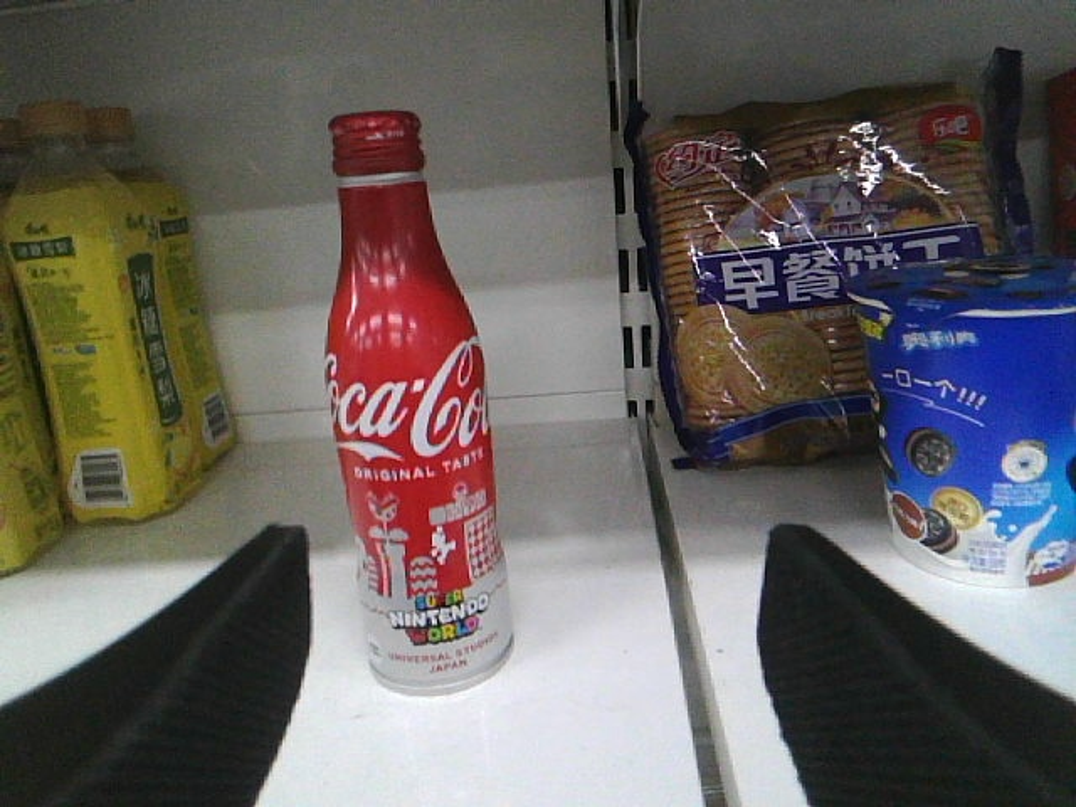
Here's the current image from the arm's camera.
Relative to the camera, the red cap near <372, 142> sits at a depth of 24.2cm.
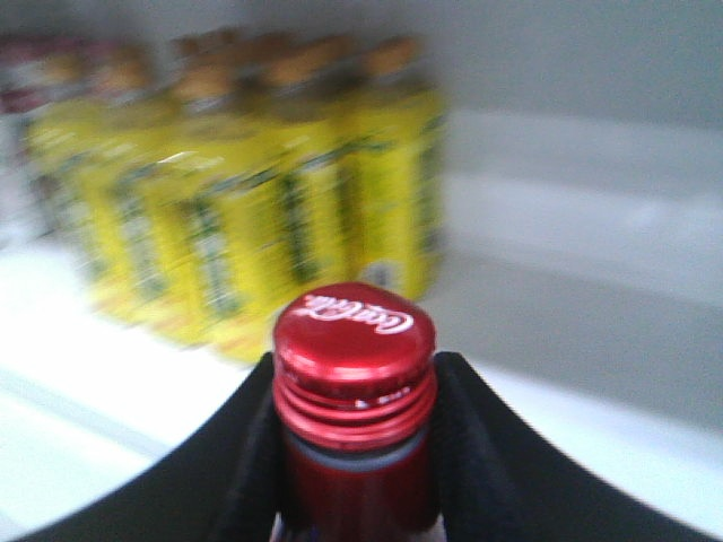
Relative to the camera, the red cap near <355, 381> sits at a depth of 8.1cm.
